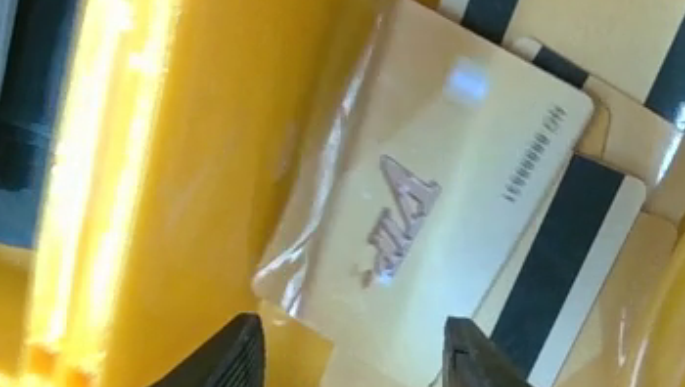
pixel (366, 85) depth:
7.9 inches
Euclidean pixel (527, 362)–pixel (480, 339):
3.1 inches
camera range to pixel (527, 362):
8.0 inches
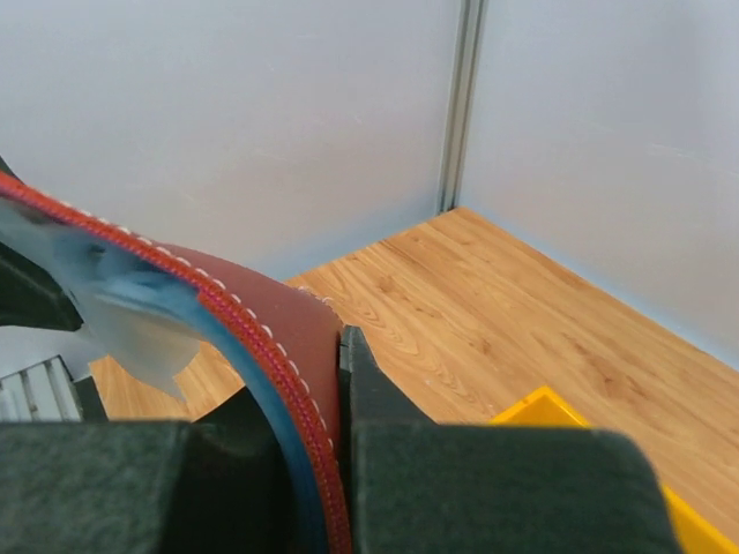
pixel (141, 132) depth:
22.8 inches
Euclidean pixel (141, 132)–pixel (445, 306):
18.8 inches
camera range to pixel (445, 306):
29.8 inches
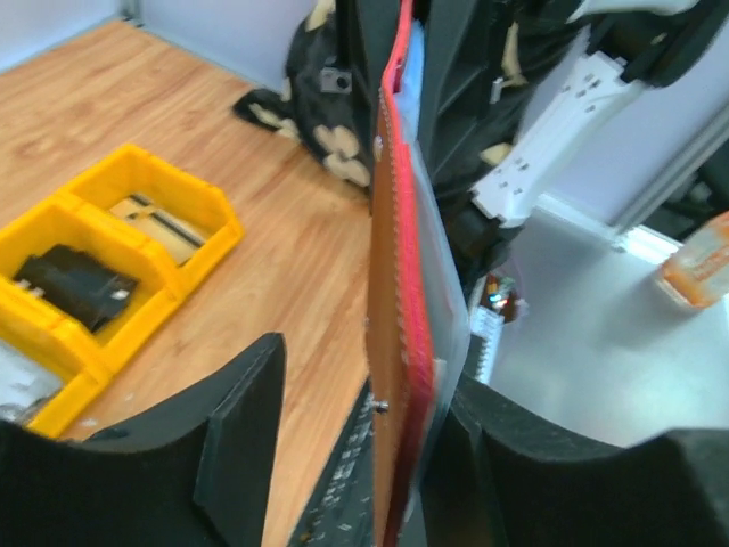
pixel (267, 129) depth:
32.1 inches
Euclidean pixel (601, 109)–pixel (554, 35):
5.9 inches
camera range to pixel (662, 222):
93.6 inches
